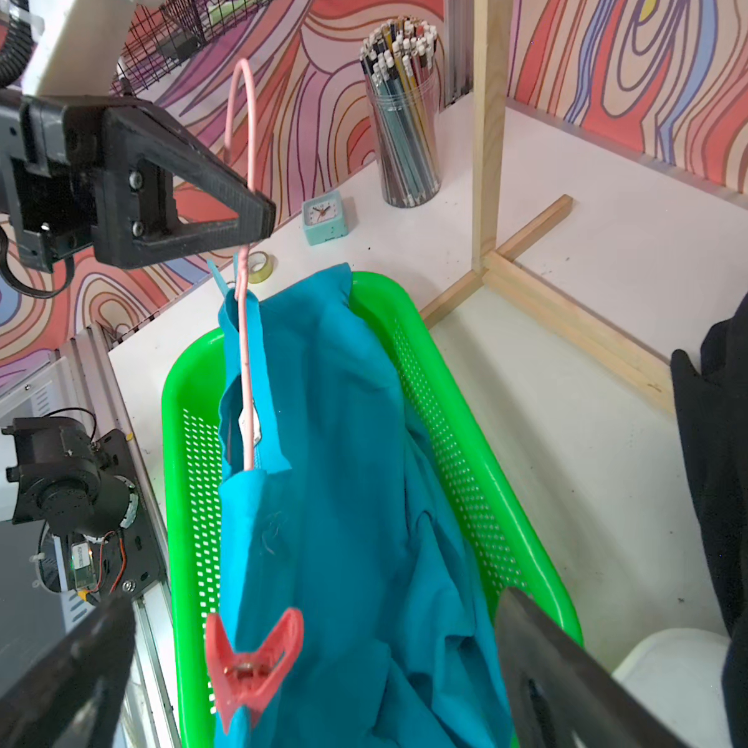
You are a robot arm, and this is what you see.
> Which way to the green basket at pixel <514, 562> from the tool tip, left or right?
right
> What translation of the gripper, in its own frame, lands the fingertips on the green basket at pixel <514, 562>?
131 mm right; 151 mm down; 145 mm forward
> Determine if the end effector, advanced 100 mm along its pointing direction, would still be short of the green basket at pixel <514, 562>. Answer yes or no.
yes
